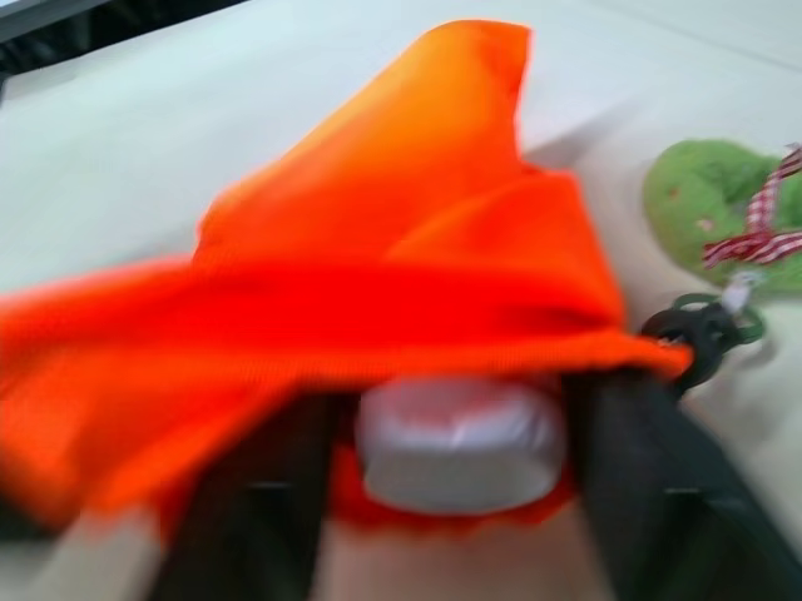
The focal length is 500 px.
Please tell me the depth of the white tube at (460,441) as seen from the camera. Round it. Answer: 3 inches.
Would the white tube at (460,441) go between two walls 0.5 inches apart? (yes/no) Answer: No.
